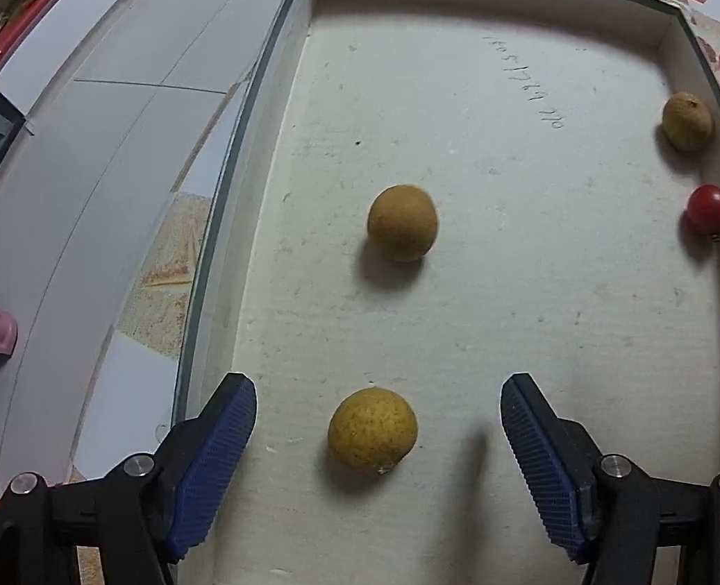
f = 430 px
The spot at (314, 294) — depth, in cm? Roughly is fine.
15
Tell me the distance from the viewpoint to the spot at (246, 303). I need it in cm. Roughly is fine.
15
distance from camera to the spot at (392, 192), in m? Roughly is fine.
0.14
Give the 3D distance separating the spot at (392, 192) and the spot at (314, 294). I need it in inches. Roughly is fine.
2
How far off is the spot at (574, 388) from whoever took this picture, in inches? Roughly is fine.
5
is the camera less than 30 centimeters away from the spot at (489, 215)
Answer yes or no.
yes
